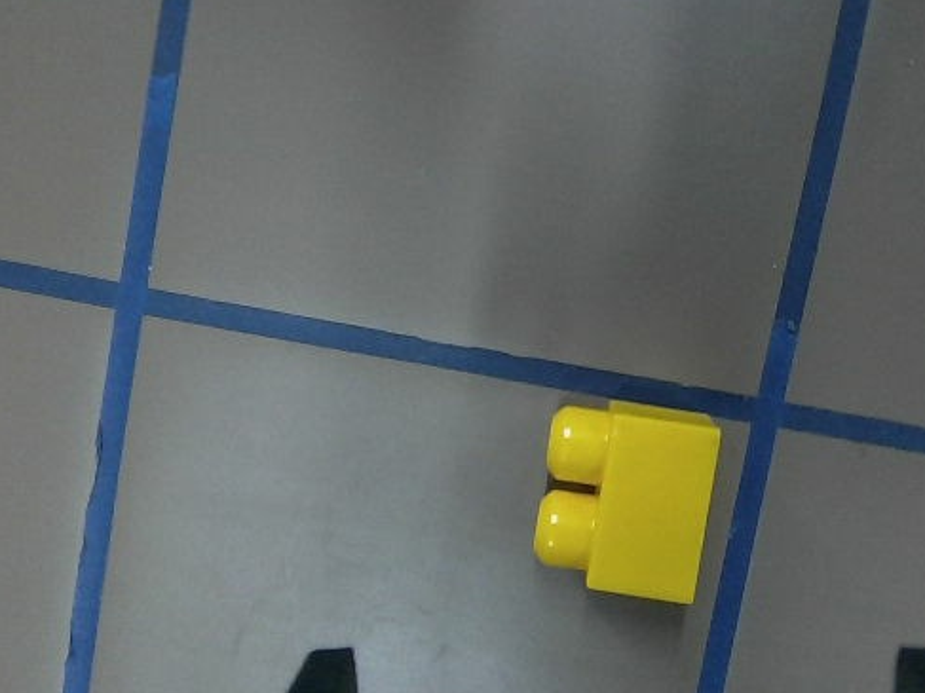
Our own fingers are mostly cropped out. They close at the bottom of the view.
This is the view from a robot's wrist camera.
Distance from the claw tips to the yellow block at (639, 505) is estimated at 141mm.
